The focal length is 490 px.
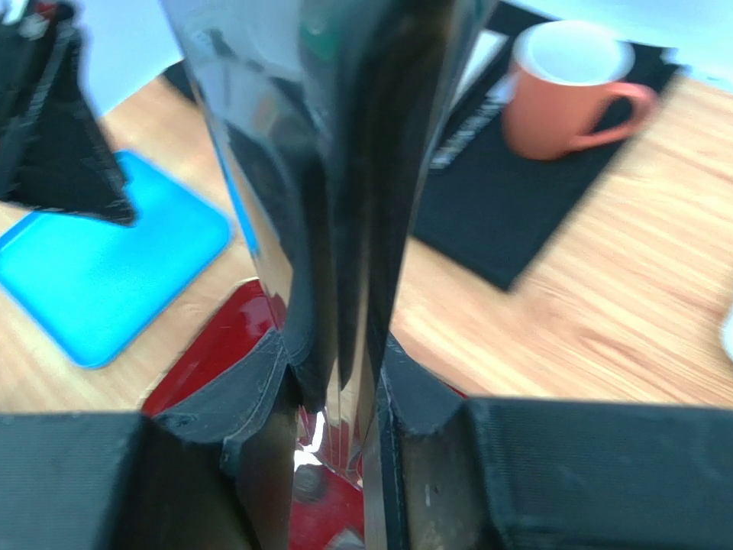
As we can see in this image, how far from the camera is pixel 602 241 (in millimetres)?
457

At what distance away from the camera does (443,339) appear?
413mm

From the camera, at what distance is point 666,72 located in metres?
0.55

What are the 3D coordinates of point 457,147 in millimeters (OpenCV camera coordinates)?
(90, -127, 499)

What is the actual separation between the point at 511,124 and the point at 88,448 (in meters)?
0.51

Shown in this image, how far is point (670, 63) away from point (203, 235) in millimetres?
527

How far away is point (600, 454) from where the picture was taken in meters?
0.04

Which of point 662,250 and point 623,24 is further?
point 623,24

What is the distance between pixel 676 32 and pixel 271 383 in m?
0.65

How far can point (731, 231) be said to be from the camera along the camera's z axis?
0.46 m

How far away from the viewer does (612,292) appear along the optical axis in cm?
43.3

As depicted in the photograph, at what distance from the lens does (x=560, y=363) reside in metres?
0.40

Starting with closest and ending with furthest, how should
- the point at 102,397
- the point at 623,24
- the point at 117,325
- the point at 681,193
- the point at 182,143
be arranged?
the point at 102,397
the point at 117,325
the point at 681,193
the point at 182,143
the point at 623,24

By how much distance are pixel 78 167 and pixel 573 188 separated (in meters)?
0.41

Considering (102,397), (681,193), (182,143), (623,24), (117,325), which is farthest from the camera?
(623,24)

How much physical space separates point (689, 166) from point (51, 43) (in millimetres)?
538

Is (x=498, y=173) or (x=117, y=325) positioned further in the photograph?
(x=498, y=173)

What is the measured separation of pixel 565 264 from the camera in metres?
0.45

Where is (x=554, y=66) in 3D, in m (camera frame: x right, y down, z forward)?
(0.172, -0.192, 0.465)

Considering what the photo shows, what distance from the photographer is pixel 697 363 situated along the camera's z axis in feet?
1.32

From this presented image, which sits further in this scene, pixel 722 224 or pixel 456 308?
pixel 722 224

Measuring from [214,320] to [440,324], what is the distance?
0.19 meters

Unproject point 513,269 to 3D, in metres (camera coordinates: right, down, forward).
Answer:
(0.124, -0.005, 0.431)
